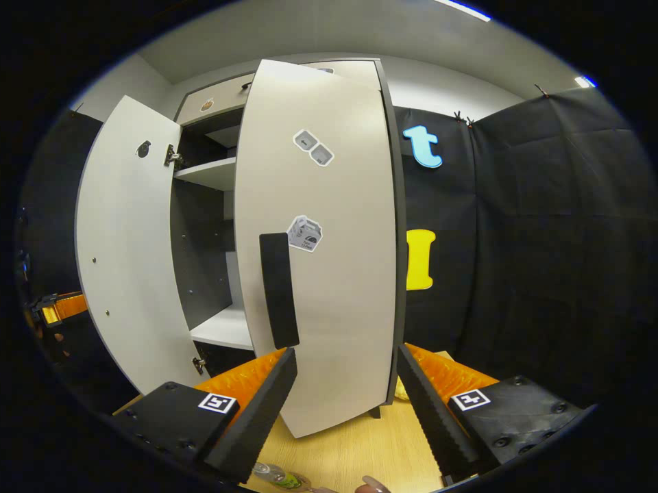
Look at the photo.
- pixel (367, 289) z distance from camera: 34.2 cm
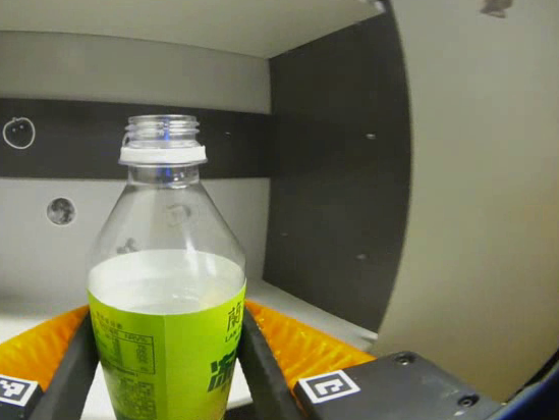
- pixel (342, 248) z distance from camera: 39.1 cm
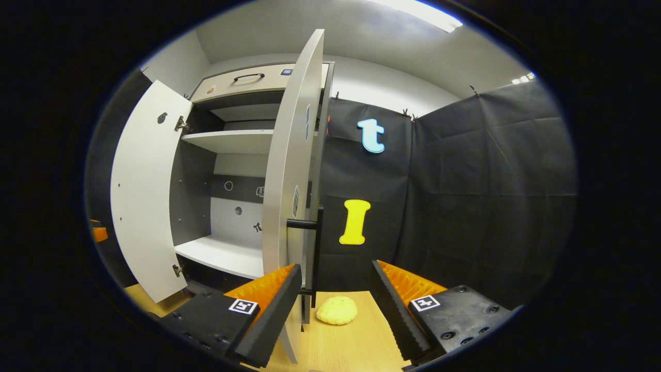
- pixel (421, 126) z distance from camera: 100.8 cm
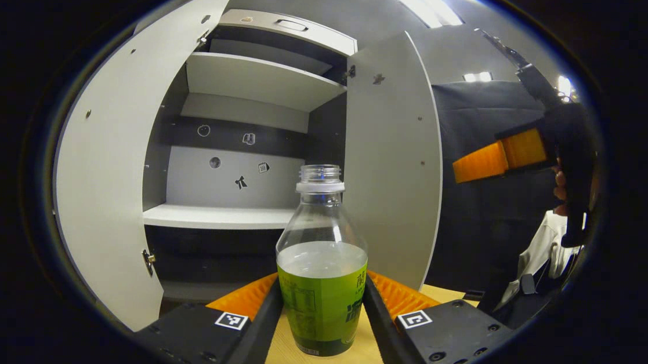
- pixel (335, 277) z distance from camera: 8.7 cm
